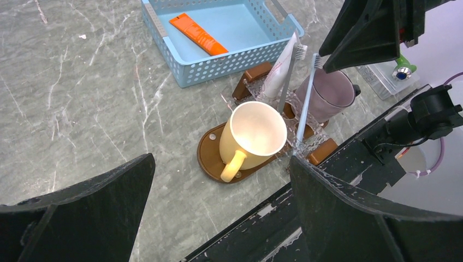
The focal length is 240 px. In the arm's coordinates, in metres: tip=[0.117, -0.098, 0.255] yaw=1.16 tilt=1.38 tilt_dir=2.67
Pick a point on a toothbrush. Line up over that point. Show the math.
Toothbrush: pixel (315, 65)
Where the gripper would land: (177, 214)
Gap right in the image ≈ 0.162 m
Gap up in the image ≈ 0.197 m
Image right, in the arm's axes = (cos(yaw), sin(yaw)) = (cos(1.16), sin(1.16)) = (0.399, 0.917)
Image up, in the arm's axes = (-sin(yaw), cos(yaw)) = (-0.917, 0.399)
Move = gap right × image right + gap up × image up = 0.162 × (0.399, 0.917) + 0.197 × (-0.917, 0.399) = (-0.116, 0.227) m
New position = tip + move = (0.117, -0.098) + (-0.116, 0.227) = (0.001, 0.129) m
Length of the move = √((-0.116)² + 0.227²) = 0.255 m
Lined up to begin with (within 0.02 m)? 0.255 ≥ 0.02, so no
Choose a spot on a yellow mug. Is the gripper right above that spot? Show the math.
Yellow mug: pixel (253, 139)
Where the gripper would land: (177, 214)
Gap right in the image ≈ 0.104 m
Gap up in the image ≈ 0.117 m
Image right, in the arm's axes = (cos(yaw), sin(yaw)) = (cos(1.16), sin(1.16)) = (0.399, 0.917)
Image up, in the arm's axes = (-sin(yaw), cos(yaw)) = (-0.917, 0.399)
Move = gap right × image right + gap up × image up = 0.104 × (0.399, 0.917) + 0.117 × (-0.917, 0.399) = (-0.066, 0.142) m
New position = tip + move = (0.117, -0.098) + (-0.066, 0.142) = (0.051, 0.044) m
Length of the move = √((-0.066)² + 0.142²) = 0.157 m
Lined up (within 0.02 m)? 0.157 ≥ 0.02, so no
